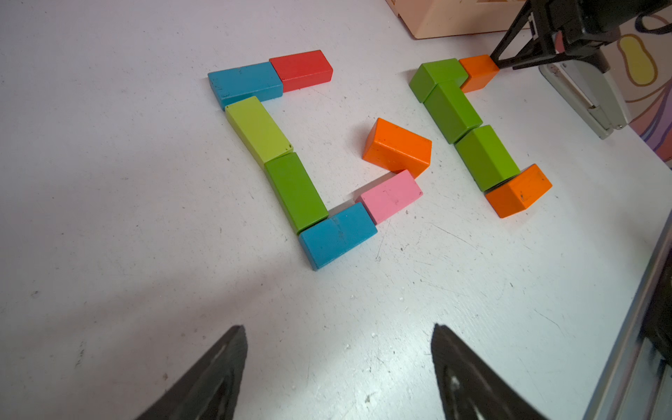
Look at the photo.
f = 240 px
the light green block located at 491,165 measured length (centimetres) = 6
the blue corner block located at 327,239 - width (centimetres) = 3
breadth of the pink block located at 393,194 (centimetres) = 3
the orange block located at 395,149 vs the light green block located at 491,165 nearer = orange block
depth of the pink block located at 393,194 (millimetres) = 214
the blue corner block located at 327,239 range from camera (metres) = 0.18
